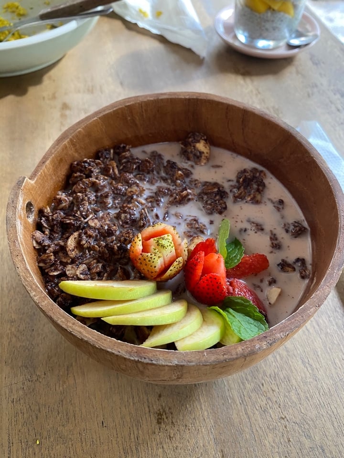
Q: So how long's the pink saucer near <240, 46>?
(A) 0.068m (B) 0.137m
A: (B)
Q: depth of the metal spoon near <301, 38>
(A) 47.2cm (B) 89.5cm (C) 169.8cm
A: (B)
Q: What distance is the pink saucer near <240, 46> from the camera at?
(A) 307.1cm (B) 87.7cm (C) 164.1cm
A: (B)
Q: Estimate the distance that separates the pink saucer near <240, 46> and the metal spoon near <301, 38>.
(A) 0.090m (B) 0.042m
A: (A)
